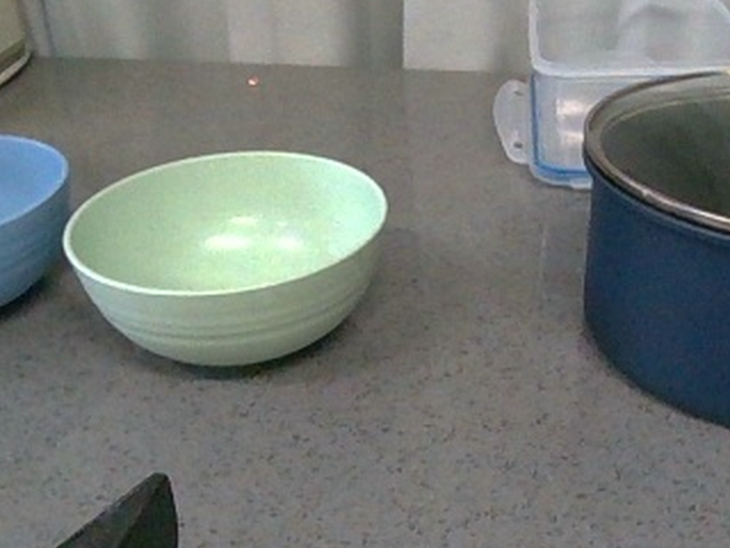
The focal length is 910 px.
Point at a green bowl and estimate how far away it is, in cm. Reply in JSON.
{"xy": [236, 256], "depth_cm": 44.2}
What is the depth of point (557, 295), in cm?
44.0
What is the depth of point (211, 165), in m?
0.438
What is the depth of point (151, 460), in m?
0.339
